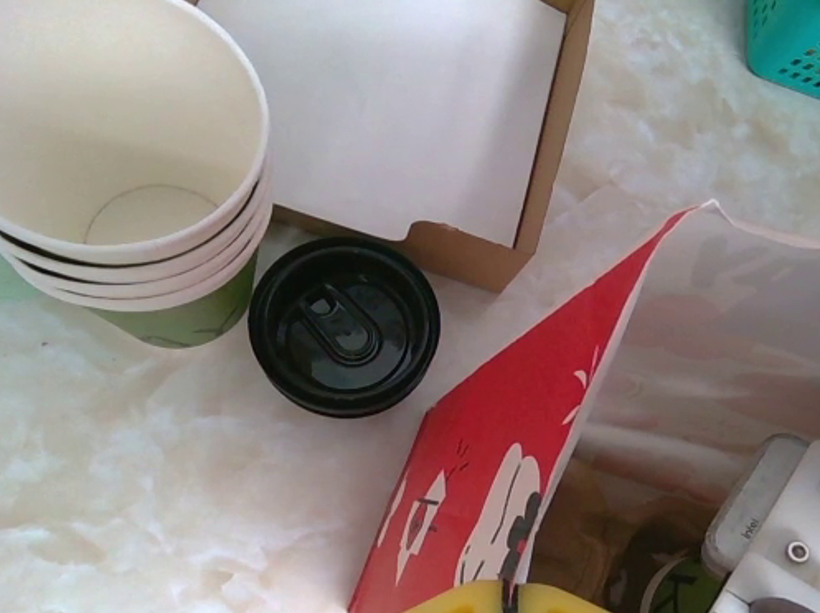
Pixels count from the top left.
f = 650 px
[INFO] the loose black lid @ column 344, row 327 est. width: 9 centimetres
[INFO] the loose black lid @ column 344, row 327 distance to camera: 33 centimetres
[INFO] the open cardboard box @ column 403, row 114 depth: 37 centimetres
[INFO] Distance (the loose black lid @ column 344, row 327, the green cup @ column 664, row 595): 20 centimetres
